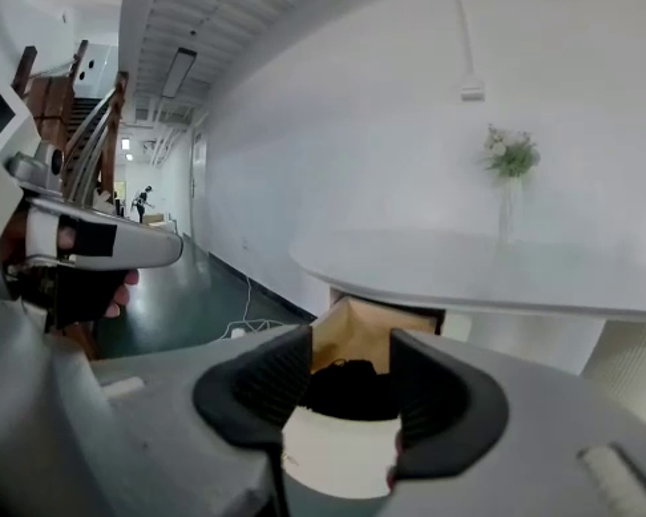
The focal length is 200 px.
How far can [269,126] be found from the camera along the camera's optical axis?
4.328 ft

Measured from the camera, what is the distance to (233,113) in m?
1.718

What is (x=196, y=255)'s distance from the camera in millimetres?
2810

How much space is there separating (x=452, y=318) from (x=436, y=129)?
0.711 m

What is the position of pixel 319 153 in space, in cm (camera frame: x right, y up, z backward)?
(-3.0, 58.4, -103.4)

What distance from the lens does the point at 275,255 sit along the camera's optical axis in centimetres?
152.4

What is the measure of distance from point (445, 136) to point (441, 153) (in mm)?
72

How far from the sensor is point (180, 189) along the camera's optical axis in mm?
3821

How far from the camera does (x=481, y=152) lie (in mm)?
520

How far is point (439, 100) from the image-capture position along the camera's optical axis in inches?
22.17

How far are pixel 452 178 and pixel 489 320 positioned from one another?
1.841ft

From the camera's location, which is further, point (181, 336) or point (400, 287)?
point (181, 336)

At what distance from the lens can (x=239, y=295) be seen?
178.0cm

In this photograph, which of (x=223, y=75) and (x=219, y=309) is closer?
(x=219, y=309)

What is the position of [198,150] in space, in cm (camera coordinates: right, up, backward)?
(-198.6, 159.5, -266.0)

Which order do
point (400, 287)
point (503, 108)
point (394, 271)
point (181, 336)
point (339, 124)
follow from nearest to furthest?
point (400, 287), point (394, 271), point (503, 108), point (339, 124), point (181, 336)

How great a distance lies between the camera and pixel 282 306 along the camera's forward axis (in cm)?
161.9

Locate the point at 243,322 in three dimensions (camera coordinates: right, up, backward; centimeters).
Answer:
(-57.1, -46.3, -142.1)

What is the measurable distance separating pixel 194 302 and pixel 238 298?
0.390 m

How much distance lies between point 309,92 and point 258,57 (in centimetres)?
104.2

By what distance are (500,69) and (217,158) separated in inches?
103.23

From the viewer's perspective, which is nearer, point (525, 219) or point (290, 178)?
point (525, 219)

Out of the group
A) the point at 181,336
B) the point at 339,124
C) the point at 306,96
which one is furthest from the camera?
the point at 181,336
